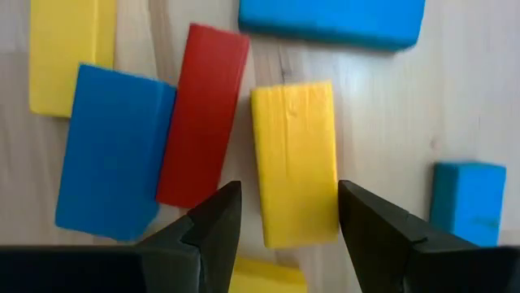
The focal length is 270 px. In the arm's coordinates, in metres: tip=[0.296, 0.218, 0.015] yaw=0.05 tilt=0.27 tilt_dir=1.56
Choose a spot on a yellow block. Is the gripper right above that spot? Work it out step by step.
Yellow block: at (294, 161)
Where the gripper would land: (289, 193)
Gap right in the image ≈ 0.000 m
Gap up in the image ≈ 0.015 m
Image right, in the arm's axes = (cos(yaw), sin(yaw)) = (cos(0.05), sin(0.05)) = (0.999, 0.050)
Image up, in the arm's axes = (-sin(yaw), cos(yaw)) = (-0.050, 0.999)
Move = gap right × image right + gap up × image up = 0.000 × (0.999, 0.050) + 0.015 × (-0.050, 0.999) = (-0.001, 0.015) m
New position = tip + move = (0.296, 0.218) + (-0.001, 0.015) = (0.295, 0.233) m
Distance to move = √((-0.001)² + 0.015²) = 0.015 m
Lined up (within 0.02 m)? 0.015 < 0.02, so yes
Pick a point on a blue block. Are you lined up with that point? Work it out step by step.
Blue block: at (110, 152)
Where the gripper would land: (289, 193)
Gap right in the image ≈ -0.066 m
Gap up in the image ≈ 0.019 m
Image right, in the arm's axes = (cos(yaw), sin(yaw)) = (cos(0.05), sin(0.05)) = (0.999, 0.050)
Image up, in the arm's axes = (-sin(yaw), cos(yaw)) = (-0.050, 0.999)
Move = gap right × image right + gap up × image up = -0.066 × (0.999, 0.050) + 0.019 × (-0.050, 0.999) = (-0.067, 0.016) m
New position = tip + move = (0.296, 0.218) + (-0.067, 0.016) = (0.229, 0.234) m
Distance to move = √((-0.067)² + 0.016²) = 0.069 m
Lined up (within 0.02 m)? 0.069 ≥ 0.02, so no
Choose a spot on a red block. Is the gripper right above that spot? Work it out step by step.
Red block: at (201, 112)
Where the gripper would land: (289, 193)
Gap right in the image ≈ -0.035 m
Gap up in the image ≈ 0.034 m
Image right, in the arm's axes = (cos(yaw), sin(yaw)) = (cos(0.05), sin(0.05)) = (0.999, 0.050)
Image up, in the arm's axes = (-sin(yaw), cos(yaw)) = (-0.050, 0.999)
Move = gap right × image right + gap up × image up = -0.035 × (0.999, 0.050) + 0.034 × (-0.050, 0.999) = (-0.037, 0.032) m
New position = tip + move = (0.296, 0.218) + (-0.037, 0.032) = (0.259, 0.250) m
Distance to move = √((-0.037)² + 0.032²) = 0.049 m
Lined up (within 0.02 m)? 0.049 ≥ 0.02, so no
